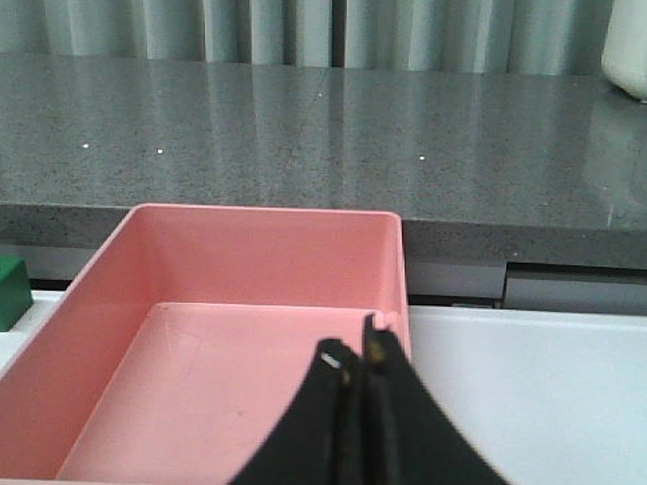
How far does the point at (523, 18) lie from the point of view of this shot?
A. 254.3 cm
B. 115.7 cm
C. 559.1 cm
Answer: B
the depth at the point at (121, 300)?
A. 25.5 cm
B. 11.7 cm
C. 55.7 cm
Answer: C
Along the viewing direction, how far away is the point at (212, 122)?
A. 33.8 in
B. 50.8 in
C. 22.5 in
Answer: A
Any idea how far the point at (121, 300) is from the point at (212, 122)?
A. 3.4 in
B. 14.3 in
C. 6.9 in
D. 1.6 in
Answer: B
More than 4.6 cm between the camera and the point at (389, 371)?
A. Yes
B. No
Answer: A
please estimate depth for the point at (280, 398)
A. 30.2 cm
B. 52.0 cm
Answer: B
